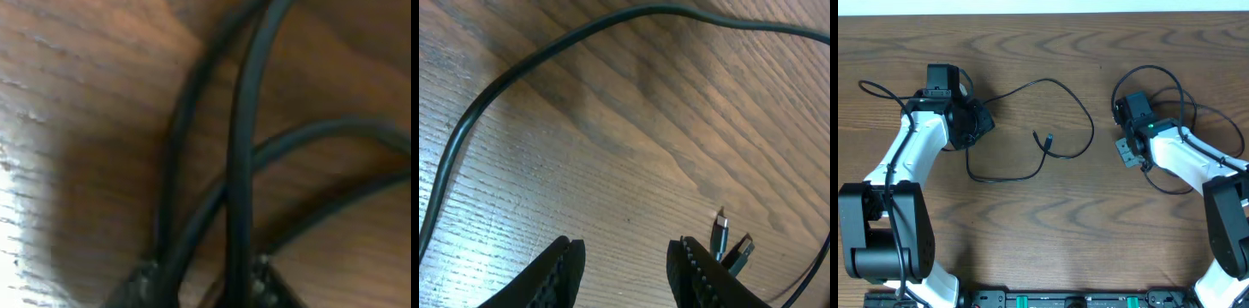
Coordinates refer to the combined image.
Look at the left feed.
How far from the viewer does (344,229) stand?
0.11 metres

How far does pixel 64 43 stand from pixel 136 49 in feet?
0.05

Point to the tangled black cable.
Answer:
(236,126)

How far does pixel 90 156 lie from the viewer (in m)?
0.09

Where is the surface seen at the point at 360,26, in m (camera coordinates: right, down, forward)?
(0.042, -0.034, 0.100)

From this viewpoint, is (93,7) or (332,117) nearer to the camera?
(93,7)

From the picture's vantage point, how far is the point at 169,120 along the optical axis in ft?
0.30

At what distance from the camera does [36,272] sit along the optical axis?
0.09 m

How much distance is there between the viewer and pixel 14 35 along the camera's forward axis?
0.08 m

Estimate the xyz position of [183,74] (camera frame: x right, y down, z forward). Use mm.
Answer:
(-5, -19, 90)

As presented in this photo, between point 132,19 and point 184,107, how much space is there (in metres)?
0.02

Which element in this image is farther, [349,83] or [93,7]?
[349,83]

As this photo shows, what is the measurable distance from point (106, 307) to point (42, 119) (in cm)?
4.4

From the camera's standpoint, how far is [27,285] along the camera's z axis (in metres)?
0.09

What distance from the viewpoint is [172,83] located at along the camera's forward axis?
0.09 metres

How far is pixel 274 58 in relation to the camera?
0.313 feet
